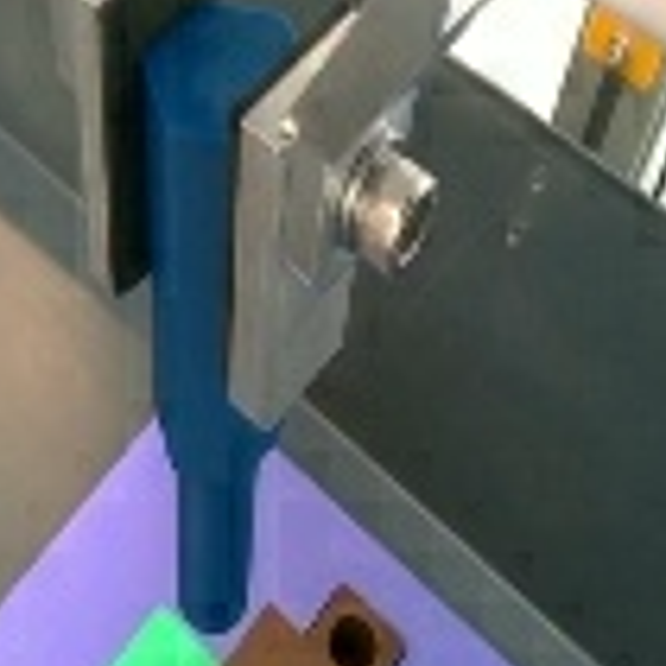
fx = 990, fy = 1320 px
### Quick one: depth of pixel (294, 605)?
397 mm

### distance from camera to pixel (567, 117)?
464 mm

### Does the camera see pixel (104, 60) at a greater distance than pixel (168, 523)? (Y/N)
N

### Tell me how far into the scene pixel (352, 193) sits, measured from the camera.
121 mm

### Can you tell if pixel (574, 567) is more than 800 mm away from the camera? (Y/N)
N

